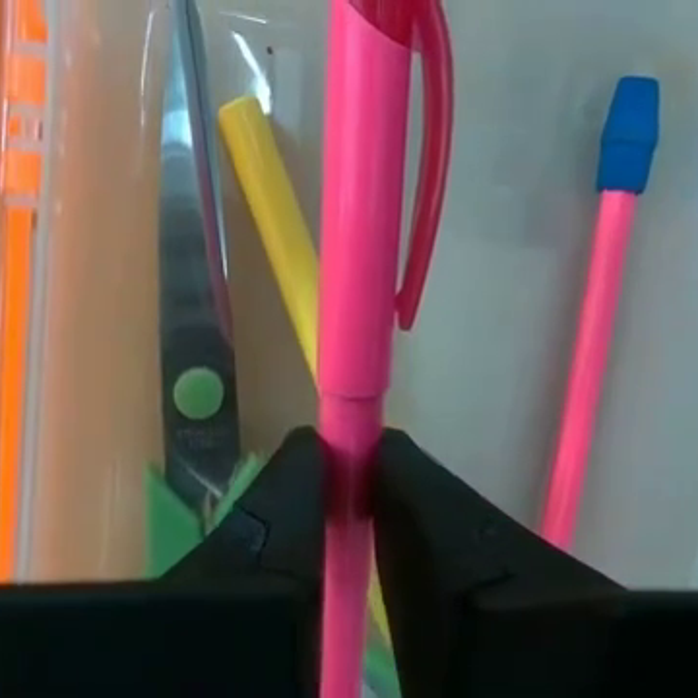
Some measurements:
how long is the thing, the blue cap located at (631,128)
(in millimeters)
It measures roughly 25mm.
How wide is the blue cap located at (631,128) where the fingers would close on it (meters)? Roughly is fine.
0.01m wide.
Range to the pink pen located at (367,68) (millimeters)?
Estimated at 77mm.
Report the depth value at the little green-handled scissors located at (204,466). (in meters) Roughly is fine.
Somewhere near 0.13m.
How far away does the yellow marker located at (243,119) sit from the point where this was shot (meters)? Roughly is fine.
Its depth is about 0.12m.
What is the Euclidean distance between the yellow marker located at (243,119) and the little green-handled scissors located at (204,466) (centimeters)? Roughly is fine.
About 7cm.
